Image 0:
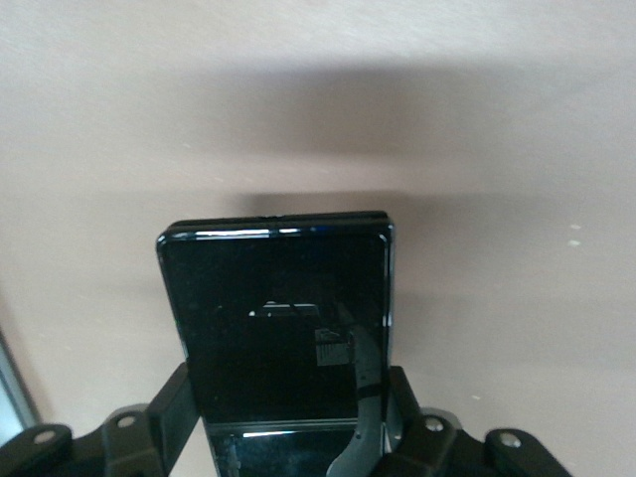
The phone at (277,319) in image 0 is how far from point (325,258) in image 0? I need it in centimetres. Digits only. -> 2.8
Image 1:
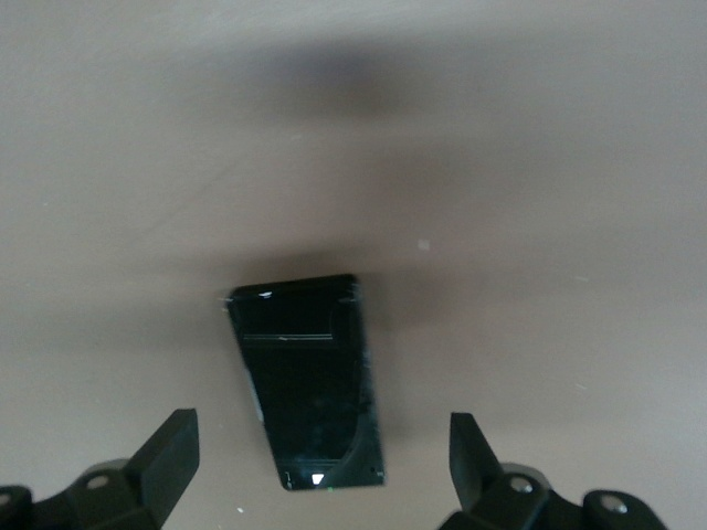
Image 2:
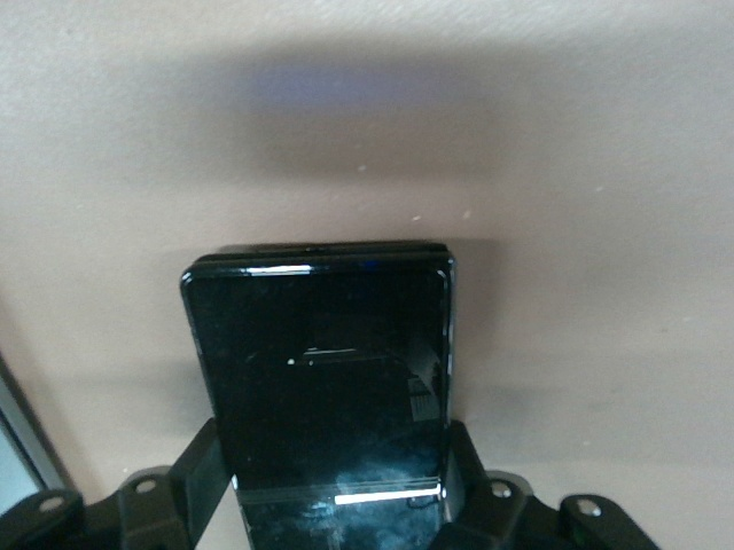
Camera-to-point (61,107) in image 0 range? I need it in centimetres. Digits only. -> 16.0
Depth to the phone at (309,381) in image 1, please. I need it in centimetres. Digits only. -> 24.9
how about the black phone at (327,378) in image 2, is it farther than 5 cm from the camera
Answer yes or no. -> Yes.
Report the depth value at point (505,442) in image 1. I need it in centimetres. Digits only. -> 28.7
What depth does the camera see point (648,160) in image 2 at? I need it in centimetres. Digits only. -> 10.4
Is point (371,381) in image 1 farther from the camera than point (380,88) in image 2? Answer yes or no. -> Yes.
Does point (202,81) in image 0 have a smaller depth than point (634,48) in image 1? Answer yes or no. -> Yes.
